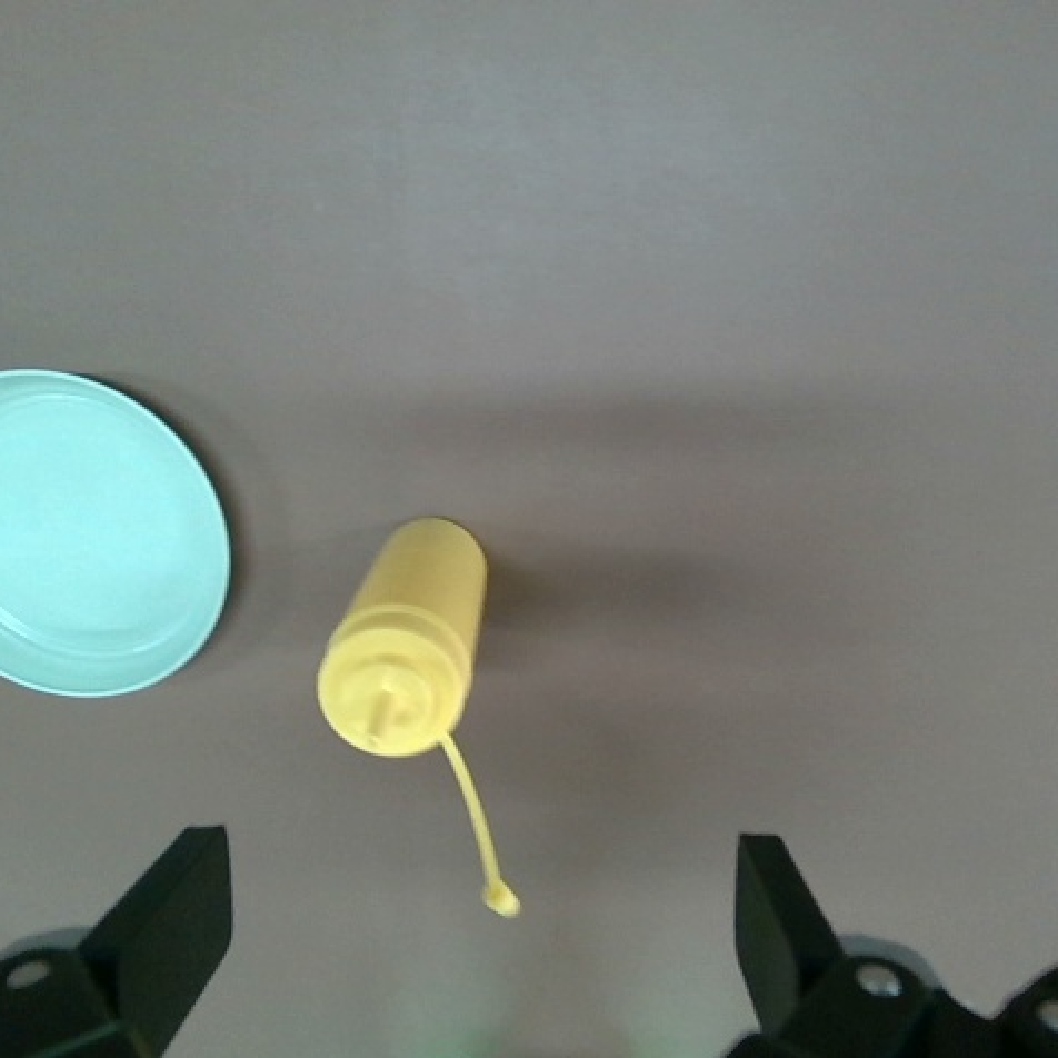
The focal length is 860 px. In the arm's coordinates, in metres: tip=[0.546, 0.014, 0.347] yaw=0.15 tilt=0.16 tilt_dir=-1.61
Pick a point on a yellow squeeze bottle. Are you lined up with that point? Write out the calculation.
Yellow squeeze bottle: at (396, 672)
Where the gripper would land: (540, 474)
Gap right in the image: about -0.056 m
Gap up in the image: about -0.047 m
Image right, in the arm's axes = (cos(yaw), sin(yaw)) = (cos(0.15), sin(0.15)) = (0.989, 0.149)
Image up, in the arm's axes = (-sin(yaw), cos(yaw)) = (-0.149, 0.989)
Move = gap right * image right + gap up * image up = -0.056 * (0.989, 0.149) + (-0.047) * (-0.149, 0.989) = (-0.048, -0.055) m
Target = tip + move = (0.546, 0.014) + (-0.048, -0.055) = (0.498, -0.041) m
Length of the move = sqrt((-0.048)^2 + (-0.055)^2) = 0.073 m
Lined up (within 0.02 m)? 0.073 >= 0.02, so no
